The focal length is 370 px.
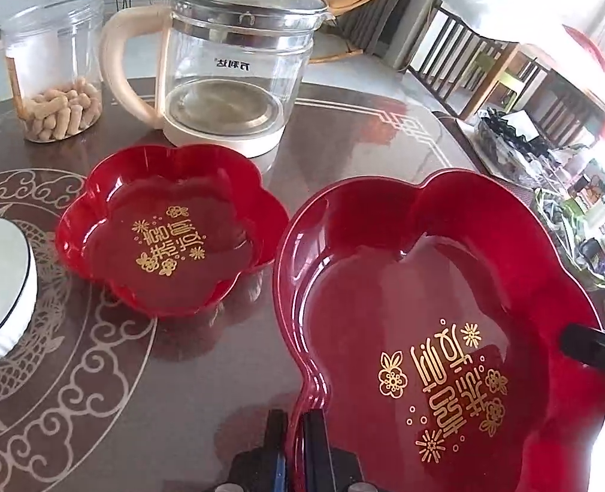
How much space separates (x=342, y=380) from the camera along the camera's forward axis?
13.7 cm

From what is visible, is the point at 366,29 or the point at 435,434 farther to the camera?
the point at 366,29

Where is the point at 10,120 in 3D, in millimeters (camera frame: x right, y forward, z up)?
(-374, 355, 192)

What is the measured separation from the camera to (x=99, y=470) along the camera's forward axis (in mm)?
174

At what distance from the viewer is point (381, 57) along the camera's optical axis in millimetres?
2279

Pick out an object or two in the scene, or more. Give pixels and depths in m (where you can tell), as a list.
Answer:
- peanut jar (57, 76): 0.299 m
- red plate (440, 346): 0.154 m
- glass kettle (230, 64)

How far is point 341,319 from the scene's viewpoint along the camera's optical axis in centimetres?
14.9

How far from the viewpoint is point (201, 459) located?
0.652ft

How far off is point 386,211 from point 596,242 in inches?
28.08

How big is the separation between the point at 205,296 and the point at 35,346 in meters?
0.14

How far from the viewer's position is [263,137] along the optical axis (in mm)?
387

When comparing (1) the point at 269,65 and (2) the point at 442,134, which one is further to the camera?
(2) the point at 442,134

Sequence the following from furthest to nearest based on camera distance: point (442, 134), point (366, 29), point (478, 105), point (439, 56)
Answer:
point (366, 29), point (439, 56), point (478, 105), point (442, 134)

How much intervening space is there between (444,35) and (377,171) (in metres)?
1.98

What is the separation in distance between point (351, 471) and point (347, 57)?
237.4 cm

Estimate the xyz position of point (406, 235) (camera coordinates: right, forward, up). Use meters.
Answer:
(0.049, 0.171, 0.006)

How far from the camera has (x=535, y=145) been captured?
71.2 centimetres

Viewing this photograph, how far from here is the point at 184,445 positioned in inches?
7.95
